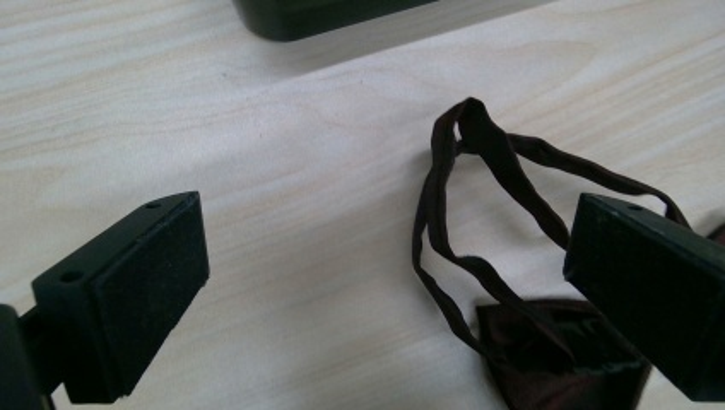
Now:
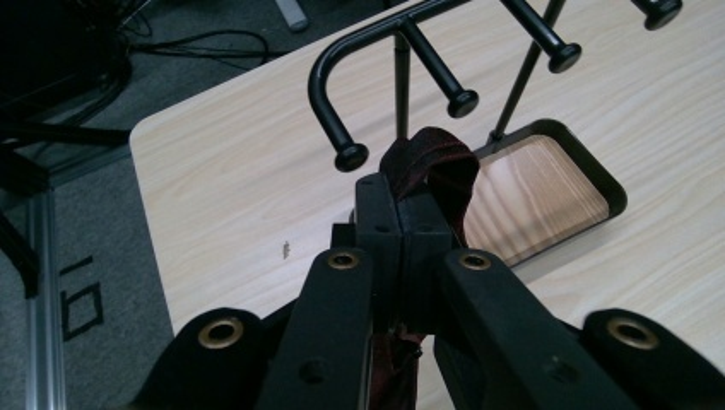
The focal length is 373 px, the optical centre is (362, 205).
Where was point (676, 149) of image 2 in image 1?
out of view
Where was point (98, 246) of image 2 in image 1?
out of view
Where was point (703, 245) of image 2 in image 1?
out of view
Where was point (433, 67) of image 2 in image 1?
moved
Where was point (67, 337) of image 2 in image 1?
out of view
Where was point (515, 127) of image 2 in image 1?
out of view
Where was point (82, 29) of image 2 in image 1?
out of view
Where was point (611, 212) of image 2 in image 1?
out of view
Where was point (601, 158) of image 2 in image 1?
out of view
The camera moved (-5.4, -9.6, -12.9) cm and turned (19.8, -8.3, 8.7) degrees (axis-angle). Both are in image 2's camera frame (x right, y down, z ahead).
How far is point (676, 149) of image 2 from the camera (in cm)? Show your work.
In image 1: out of view, so can't triangulate
Depth by eye ≈ 32.2 cm
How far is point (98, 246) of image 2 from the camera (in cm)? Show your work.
In image 1: out of view, so can't triangulate
Depth by eye ≈ 107.1 cm
